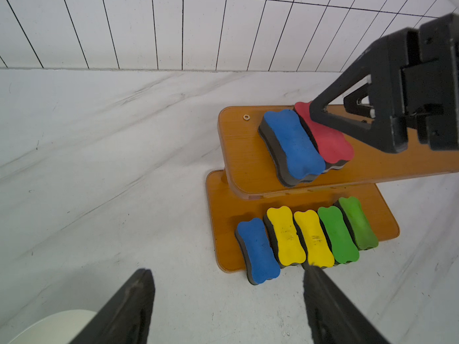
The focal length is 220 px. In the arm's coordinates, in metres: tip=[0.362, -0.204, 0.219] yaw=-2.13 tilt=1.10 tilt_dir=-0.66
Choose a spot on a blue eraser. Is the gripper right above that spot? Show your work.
Blue eraser: pixel (263, 267)
Going straight down, the gripper lands at: (187, 303)
Error right in the picture ~ 0.084 m
Error up in the picture ~ 0.033 m
Picture right, in the arm's axes = (cos(yaw), sin(yaw)) = (cos(-2.13), sin(-2.13)) = (-0.531, -0.848)
Picture up, in the arm's axes = (-sin(yaw), cos(yaw)) = (0.848, -0.531)
Move = error right * picture right + error up * picture up = 0.084 * (-0.531, -0.848) + 0.033 * (0.848, -0.531) = (-0.017, -0.089) m
Target = tip + move = (0.362, -0.204) + (-0.017, -0.089) = (0.345, -0.293) m
Distance to move = sqrt((-0.017)**2 + (-0.089)**2) = 0.091 m
Lined up (within 0.02 m)? 0.091 >= 0.02, so no
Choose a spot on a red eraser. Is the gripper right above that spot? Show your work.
Red eraser: pixel (334, 147)
Going straight down, the gripper lands at: (187, 303)
Error right in the picture ~ 0.113 m
Error up in the picture ~ 0.107 m
Picture right, in the arm's axes = (cos(yaw), sin(yaw)) = (cos(-2.13), sin(-2.13)) = (-0.531, -0.848)
Picture up, in the arm's axes = (-sin(yaw), cos(yaw)) = (0.848, -0.531)
Move = error right * picture right + error up * picture up = 0.113 * (-0.531, -0.848) + 0.107 * (0.848, -0.531) = (0.031, -0.153) m
Target = tip + move = (0.362, -0.204) + (0.031, -0.153) = (0.393, -0.357) m
Distance to move = sqrt(0.031**2 + (-0.153)**2) = 0.156 m
Lined up (within 0.02 m)? 0.156 >= 0.02, so no
